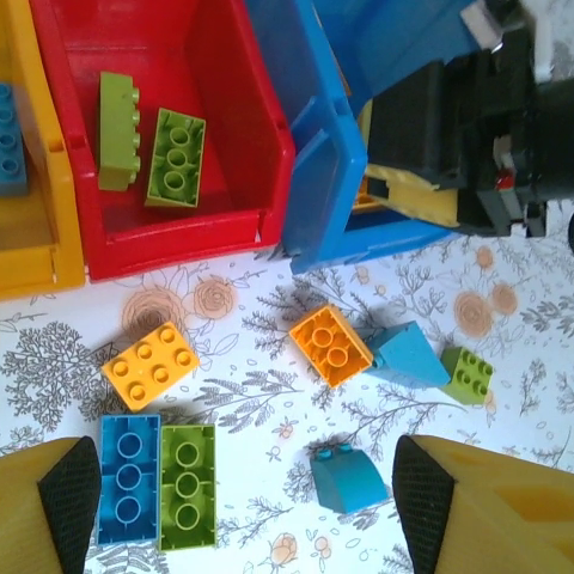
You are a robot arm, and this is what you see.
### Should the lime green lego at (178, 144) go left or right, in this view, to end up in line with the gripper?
right

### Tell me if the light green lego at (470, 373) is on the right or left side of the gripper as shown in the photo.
right

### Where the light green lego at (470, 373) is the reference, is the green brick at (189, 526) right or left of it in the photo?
left

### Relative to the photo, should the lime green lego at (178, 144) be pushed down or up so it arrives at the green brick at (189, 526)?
down

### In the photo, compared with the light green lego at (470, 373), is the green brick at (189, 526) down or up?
down

